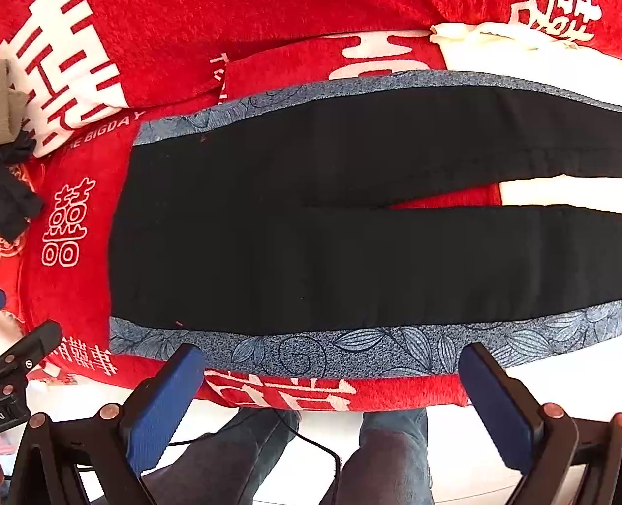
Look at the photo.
Q: If I drew a straight line from the spot at column 299, row 295 to the spot at column 437, row 76, how long would it be? [centimeters] Digits only.
A: 31.3
Q: distance camera the spot at column 184, row 288
[centimeters] Digits only.
A: 33.0
Q: I need the actual distance from the spot at column 113, row 219 to the spot at column 244, row 135, not the on-screen one. [centimeters] Digits only.
A: 23.4
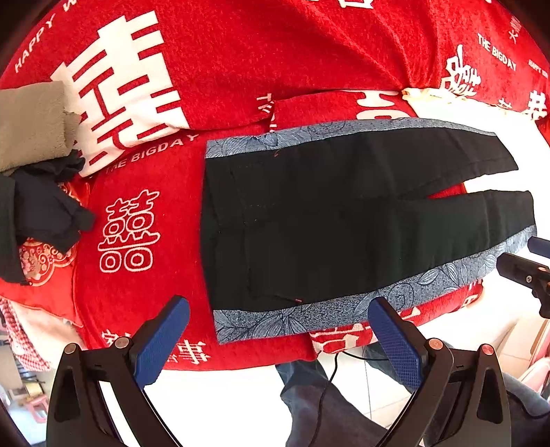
Q: If I drew a straight line from the bed seen at column 310, row 61 to the pants seen at column 345, row 221, how long would it be? [centimeters] Digits only.
A: 32.3
Q: distance camera the bed seen at column 310, row 61
[centimeters] Digits only.
A: 33.2
Q: I need the actual distance from the spot at column 326, row 290 to the spot at column 197, row 118, not the on-screen one. [centimeters] Digits only.
A: 40.1
